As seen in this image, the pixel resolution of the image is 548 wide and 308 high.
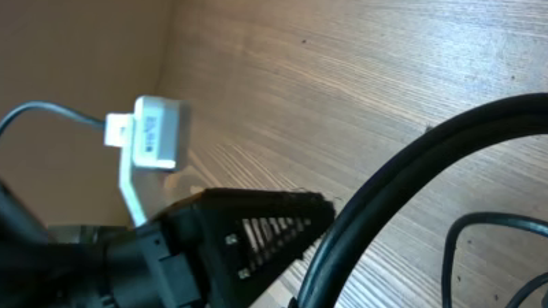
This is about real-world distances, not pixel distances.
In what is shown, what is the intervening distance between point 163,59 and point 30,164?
0.299 m

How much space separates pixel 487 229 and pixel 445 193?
0.048 m

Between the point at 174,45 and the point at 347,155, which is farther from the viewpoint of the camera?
the point at 174,45

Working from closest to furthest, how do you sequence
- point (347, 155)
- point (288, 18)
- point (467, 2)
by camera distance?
point (467, 2) < point (347, 155) < point (288, 18)

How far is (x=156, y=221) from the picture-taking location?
23.7 centimetres

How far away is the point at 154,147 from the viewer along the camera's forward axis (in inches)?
9.86

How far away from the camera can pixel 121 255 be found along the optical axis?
250mm

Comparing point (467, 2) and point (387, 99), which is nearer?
point (467, 2)

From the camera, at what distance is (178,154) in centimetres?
26.2

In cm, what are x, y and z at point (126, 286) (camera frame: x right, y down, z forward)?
(-8.0, 7.3, 24.6)

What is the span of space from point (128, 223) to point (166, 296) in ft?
2.518

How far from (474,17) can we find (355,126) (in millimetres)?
159

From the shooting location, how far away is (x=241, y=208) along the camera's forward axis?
0.798 feet

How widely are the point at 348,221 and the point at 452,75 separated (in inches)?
13.73

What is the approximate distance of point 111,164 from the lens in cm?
89.0

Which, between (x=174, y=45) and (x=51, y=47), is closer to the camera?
(x=51, y=47)

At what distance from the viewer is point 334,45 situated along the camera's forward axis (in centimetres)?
51.0

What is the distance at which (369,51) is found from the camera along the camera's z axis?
18.47 inches

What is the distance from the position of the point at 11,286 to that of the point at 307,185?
0.347 metres

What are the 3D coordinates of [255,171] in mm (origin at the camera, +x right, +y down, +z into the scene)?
(-24, 25, 611)

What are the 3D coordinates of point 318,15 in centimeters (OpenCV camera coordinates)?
(5.4, -16.5, 53.4)

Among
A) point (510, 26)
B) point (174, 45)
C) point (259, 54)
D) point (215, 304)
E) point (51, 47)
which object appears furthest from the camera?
point (174, 45)

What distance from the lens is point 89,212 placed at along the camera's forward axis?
90.4cm
